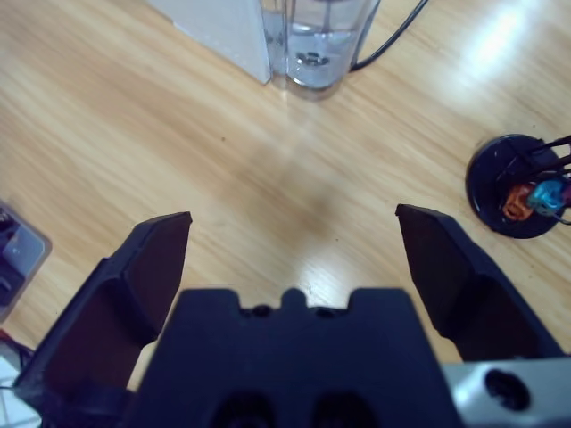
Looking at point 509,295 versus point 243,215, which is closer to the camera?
point 509,295

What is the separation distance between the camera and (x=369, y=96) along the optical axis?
0.944ft

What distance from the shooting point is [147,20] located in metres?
0.292

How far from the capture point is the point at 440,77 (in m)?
0.289

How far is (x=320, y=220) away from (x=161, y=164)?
0.179 m

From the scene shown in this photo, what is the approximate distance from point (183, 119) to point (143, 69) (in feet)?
0.242

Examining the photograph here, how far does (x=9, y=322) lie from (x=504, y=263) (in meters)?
0.532

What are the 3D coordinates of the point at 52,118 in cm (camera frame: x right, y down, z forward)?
(-26.5, -11.9, 28.4)

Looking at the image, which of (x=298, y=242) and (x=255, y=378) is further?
(x=298, y=242)

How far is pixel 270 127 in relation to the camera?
0.286m

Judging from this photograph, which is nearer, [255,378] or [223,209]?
[255,378]

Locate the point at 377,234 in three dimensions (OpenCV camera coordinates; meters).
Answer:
(0.090, 0.009, 0.279)

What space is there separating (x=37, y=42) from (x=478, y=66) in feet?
1.653

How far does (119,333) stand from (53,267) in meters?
0.285

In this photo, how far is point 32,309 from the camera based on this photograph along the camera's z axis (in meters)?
0.272

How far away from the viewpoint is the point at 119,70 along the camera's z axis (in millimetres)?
288

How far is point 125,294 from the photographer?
7.3cm

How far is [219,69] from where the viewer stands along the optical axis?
289 millimetres

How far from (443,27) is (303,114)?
189 millimetres

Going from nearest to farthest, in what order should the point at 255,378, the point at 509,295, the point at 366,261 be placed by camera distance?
the point at 255,378, the point at 509,295, the point at 366,261

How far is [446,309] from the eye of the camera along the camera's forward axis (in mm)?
83

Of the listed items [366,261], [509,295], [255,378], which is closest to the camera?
[255,378]

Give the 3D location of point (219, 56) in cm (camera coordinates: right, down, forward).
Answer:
(-8.1, -18.7, 29.0)
